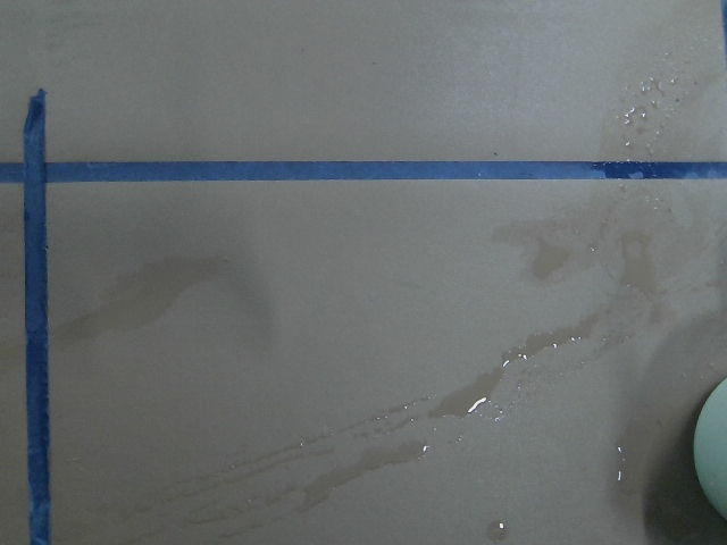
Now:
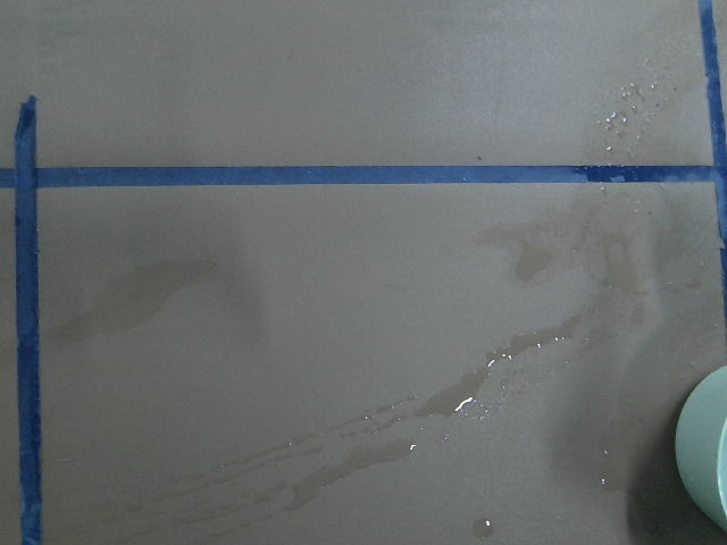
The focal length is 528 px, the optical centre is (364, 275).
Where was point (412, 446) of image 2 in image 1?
[425, 447]
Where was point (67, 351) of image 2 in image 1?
[76, 349]
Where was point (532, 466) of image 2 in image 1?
[547, 468]
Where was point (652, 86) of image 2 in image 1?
[672, 81]
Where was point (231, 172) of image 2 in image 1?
[242, 167]
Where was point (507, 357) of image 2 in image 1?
[522, 357]
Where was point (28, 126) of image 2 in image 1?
[37, 120]
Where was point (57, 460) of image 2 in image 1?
[66, 459]
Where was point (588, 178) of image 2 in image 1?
[607, 175]
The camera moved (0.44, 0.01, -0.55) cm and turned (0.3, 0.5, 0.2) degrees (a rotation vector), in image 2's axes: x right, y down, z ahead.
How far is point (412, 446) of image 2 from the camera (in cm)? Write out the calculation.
In image 1: (425, 447)
Lens distortion: small
Without the rotation = (425, 447) rotated by (-0.3, -0.5, -0.2) degrees = (421, 450)
Shift in x = 421 - 412 = 9 px, too small to triangulate
Depth by eye ≈ 28.8 cm
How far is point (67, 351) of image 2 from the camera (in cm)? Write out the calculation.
In image 1: (76, 349)
Lens distortion: small
Without the rotation = (76, 349) rotated by (-0.3, -0.5, -0.2) degrees = (70, 353)
Shift in x = 70 - 67 = 3 px, too small to triangulate
Depth by eye ≈ 26.2 cm
